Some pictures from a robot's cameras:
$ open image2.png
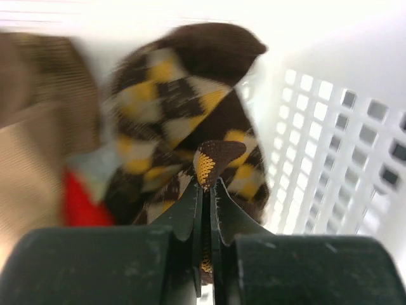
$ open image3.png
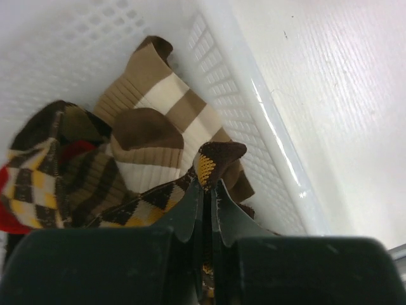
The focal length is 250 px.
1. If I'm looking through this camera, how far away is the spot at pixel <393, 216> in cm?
27.9 cm.
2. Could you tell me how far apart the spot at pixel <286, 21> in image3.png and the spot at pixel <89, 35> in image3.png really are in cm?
16.8 cm.
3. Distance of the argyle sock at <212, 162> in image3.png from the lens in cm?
12.7 cm.
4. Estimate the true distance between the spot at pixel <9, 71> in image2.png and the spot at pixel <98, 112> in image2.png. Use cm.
4.5 cm.
